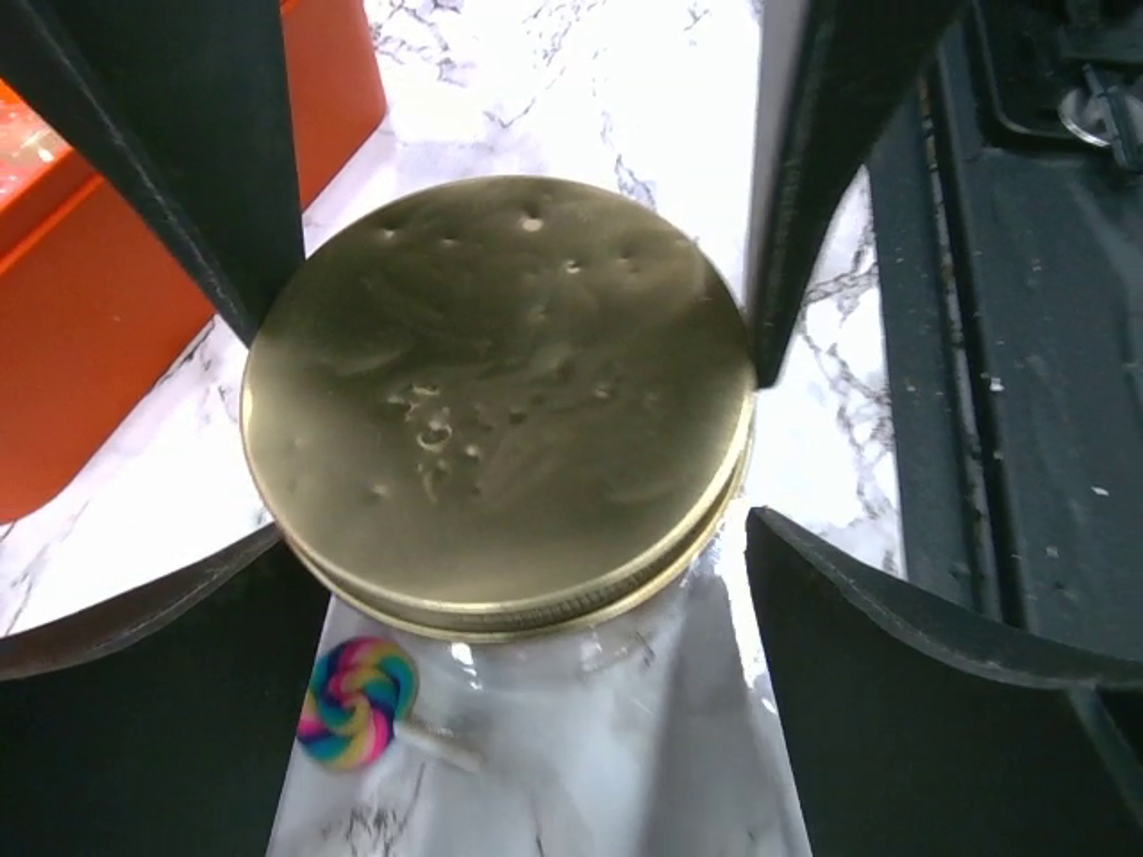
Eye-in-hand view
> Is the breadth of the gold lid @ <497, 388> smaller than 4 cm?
no
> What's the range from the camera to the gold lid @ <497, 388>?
about 10.5 cm
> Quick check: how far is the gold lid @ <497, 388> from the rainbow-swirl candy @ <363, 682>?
about 8.0 cm
